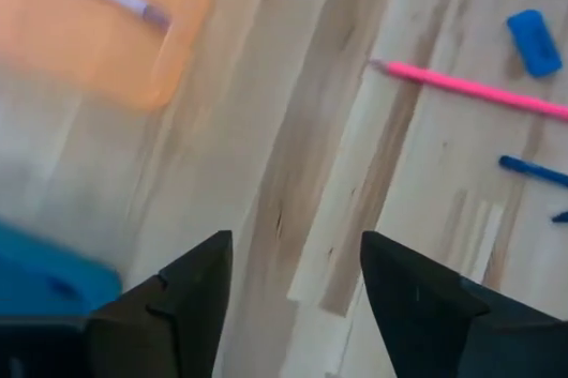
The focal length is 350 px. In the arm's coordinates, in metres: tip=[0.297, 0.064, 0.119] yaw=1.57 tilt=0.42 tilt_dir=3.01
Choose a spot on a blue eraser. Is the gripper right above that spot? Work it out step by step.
Blue eraser: at (534, 41)
Going straight down, the gripper lands at: (275, 229)
Error right in the picture ≈ 0.194 m
Error up in the picture ≈ 0.140 m
Picture right, in the arm's axes = (cos(yaw), sin(yaw)) = (cos(1.57), sin(1.57)) = (0.001, 1.000)
Picture up, in the arm's axes = (-sin(yaw), cos(yaw)) = (-1.000, 0.001)
Move = error right · picture right + error up · picture up = 0.194 · (0.001, 1.000) + 0.140 · (-1.000, 0.001) = (-0.140, 0.194) m
Target = tip + move = (0.297, 0.064) + (-0.140, 0.194) = (0.157, 0.258) m
Length of the move = √((-0.140)² + 0.194²) = 0.239 m
Lined up (within 0.02 m)? 0.239 ≥ 0.02, so no
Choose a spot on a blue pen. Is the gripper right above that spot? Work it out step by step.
Blue pen: at (510, 163)
Going straight down, the gripper lands at: (275, 229)
Error right in the picture ≈ 0.173 m
Error up in the picture ≈ 0.048 m
Picture right, in the arm's axes = (cos(yaw), sin(yaw)) = (cos(1.57), sin(1.57)) = (0.001, 1.000)
Picture up, in the arm's axes = (-sin(yaw), cos(yaw)) = (-1.000, 0.001)
Move = error right · picture right + error up · picture up = 0.173 · (0.001, 1.000) + 0.048 · (-1.000, 0.001) = (-0.048, 0.173) m
Target = tip + move = (0.297, 0.064) + (-0.048, 0.173) = (0.249, 0.237) m
Length of the move = √((-0.048)² + 0.173²) = 0.180 m
Lined up (within 0.02 m)? 0.180 ≥ 0.02, so no
